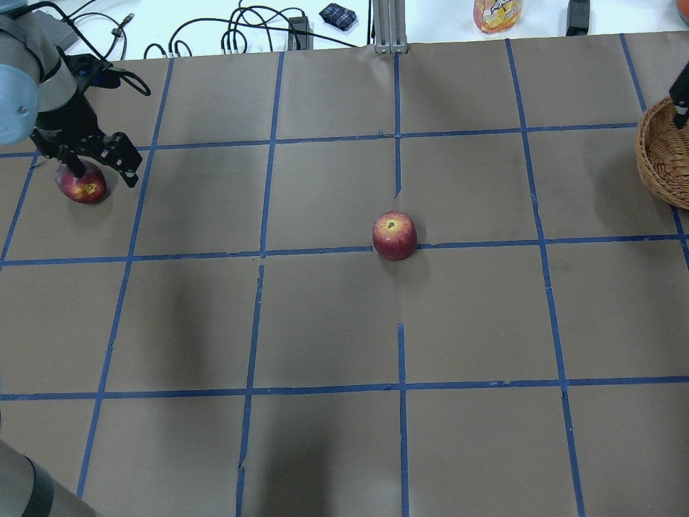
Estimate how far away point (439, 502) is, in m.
0.714
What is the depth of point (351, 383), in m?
0.791
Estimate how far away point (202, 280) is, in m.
0.879
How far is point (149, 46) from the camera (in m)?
1.211
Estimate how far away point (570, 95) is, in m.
0.997
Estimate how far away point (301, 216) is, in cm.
92.3
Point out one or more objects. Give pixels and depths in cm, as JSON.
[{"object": "orange juice bottle", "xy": [491, 14], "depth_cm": 115.4}, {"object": "aluminium frame post", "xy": [388, 10], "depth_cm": 96.9}, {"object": "black cables on desk", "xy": [252, 29], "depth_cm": 123.0}, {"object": "black power adapter", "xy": [578, 11], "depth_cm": 116.1}, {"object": "dark blue checkered pouch", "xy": [340, 17], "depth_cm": 120.9}]
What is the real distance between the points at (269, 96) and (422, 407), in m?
0.688
